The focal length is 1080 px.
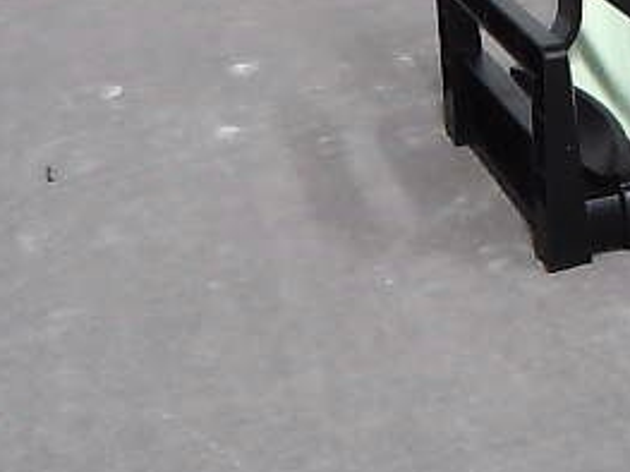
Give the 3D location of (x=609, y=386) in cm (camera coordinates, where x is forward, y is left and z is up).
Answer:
(30.5, -8.5, -4.3)

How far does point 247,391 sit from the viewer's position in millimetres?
328

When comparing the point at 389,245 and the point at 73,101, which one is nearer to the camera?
the point at 389,245

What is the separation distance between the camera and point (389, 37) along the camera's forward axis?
564 mm

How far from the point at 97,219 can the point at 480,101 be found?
156mm

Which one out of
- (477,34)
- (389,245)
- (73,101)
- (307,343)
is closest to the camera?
(307,343)

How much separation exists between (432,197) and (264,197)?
0.07 metres

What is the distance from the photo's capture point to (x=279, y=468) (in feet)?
0.97

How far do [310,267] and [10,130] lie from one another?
0.20 metres

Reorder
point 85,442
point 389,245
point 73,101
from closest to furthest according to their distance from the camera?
point 85,442 < point 389,245 < point 73,101

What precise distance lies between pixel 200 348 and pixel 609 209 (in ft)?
0.47

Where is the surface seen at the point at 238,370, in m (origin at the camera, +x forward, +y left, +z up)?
(0.339, 0.024, -0.042)

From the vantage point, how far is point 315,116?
0.49 m

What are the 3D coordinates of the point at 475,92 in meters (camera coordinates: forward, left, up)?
(0.427, -0.063, 0.056)

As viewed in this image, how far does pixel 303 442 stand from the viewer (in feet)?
1.00

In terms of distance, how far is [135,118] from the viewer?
1.690 ft

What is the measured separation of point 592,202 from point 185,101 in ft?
0.76

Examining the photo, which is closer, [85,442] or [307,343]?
[85,442]

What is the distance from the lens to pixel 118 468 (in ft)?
1.01

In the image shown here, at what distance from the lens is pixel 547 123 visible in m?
0.34

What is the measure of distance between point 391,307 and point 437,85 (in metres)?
0.18

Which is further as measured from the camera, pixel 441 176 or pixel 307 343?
pixel 441 176

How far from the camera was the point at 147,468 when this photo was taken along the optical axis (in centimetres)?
30.5
